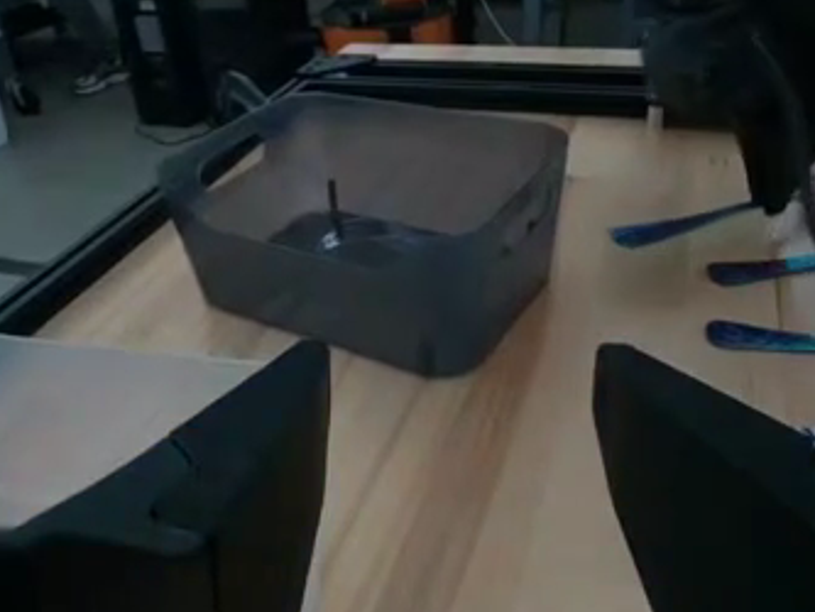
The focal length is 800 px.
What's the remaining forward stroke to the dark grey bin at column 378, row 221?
405 mm

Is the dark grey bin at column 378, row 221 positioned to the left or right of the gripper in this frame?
left

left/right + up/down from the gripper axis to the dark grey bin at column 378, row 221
left 29 mm; down 106 mm

